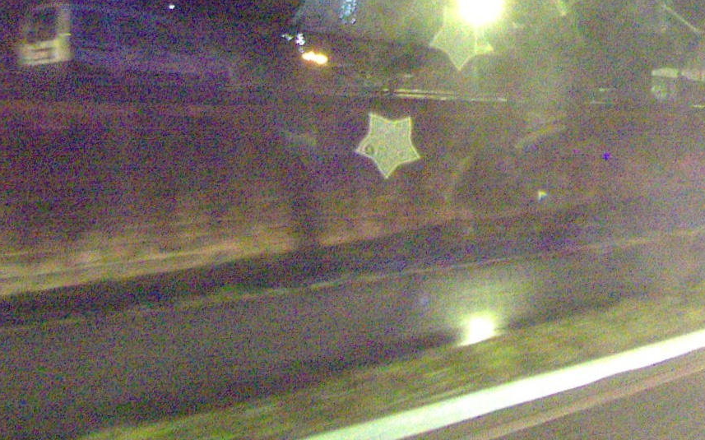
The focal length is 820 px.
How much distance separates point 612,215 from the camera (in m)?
16.7

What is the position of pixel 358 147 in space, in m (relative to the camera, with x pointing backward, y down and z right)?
(-13.79, -1.18, 0.12)

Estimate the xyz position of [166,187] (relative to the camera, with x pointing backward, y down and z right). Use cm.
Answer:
(-1069, -42, -232)

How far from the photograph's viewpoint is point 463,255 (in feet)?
35.7

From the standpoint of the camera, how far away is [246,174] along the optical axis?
1177 centimetres

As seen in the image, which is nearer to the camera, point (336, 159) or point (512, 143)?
point (336, 159)

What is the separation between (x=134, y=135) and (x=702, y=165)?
24.0 m

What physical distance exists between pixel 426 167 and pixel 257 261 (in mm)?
4760

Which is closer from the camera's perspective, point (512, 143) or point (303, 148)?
point (303, 148)

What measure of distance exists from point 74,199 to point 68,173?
0.29 m

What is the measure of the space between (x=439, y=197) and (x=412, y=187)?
0.90 metres

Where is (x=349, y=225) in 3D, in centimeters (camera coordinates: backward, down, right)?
(-1348, 7, -3)

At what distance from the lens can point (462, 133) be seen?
16.3m

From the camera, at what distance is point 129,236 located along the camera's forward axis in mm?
10257

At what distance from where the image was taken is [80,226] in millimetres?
9730

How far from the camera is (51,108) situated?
9.55 meters

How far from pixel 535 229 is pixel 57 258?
7.82m

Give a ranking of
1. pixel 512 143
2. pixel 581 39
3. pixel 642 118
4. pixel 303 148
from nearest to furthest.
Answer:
pixel 303 148 → pixel 512 143 → pixel 642 118 → pixel 581 39

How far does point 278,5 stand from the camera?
32.5m

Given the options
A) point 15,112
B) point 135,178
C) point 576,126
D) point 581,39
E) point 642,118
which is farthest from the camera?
point 581,39

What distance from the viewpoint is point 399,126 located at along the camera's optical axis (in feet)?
48.2

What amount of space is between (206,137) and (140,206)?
137 centimetres
